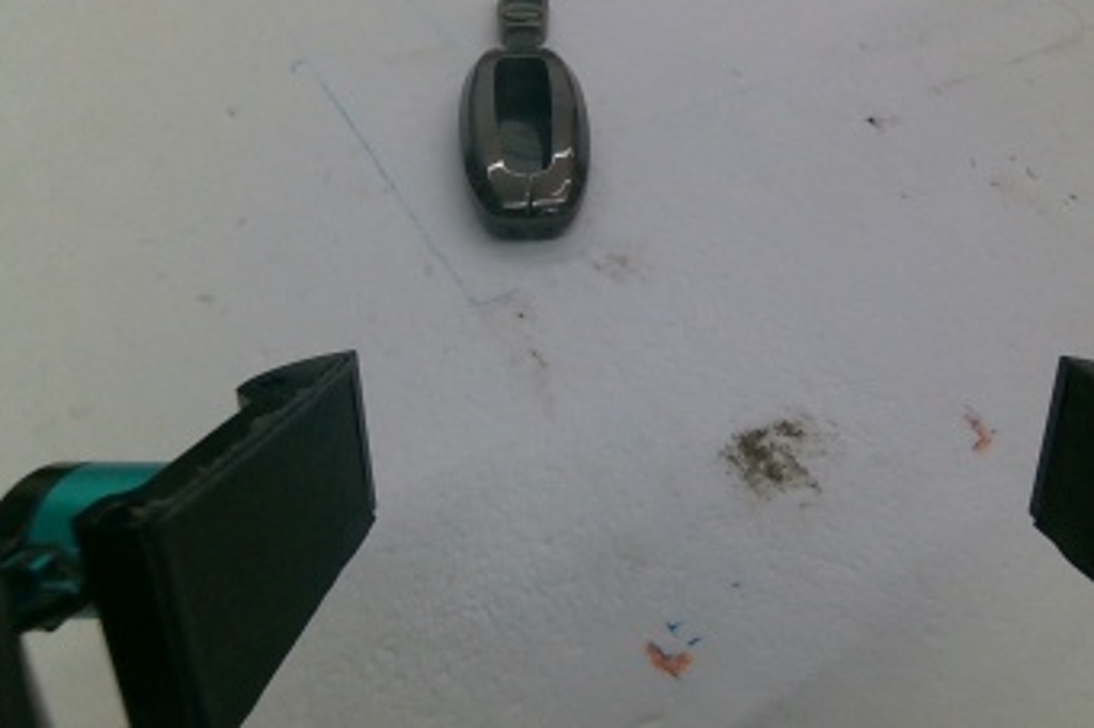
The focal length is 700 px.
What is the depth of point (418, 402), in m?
0.171
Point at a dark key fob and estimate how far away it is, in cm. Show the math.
Pixel: (524, 126)
Edges: (463, 113), (585, 113)
Span in pixels = 585 - 463 = 122 px
True span ≈ 3.9 cm
Distance = focal length · true span / span in pixels = 700 · 3.9 / 122 = 22.4 cm
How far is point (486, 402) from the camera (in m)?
0.172
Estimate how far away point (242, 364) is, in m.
0.174
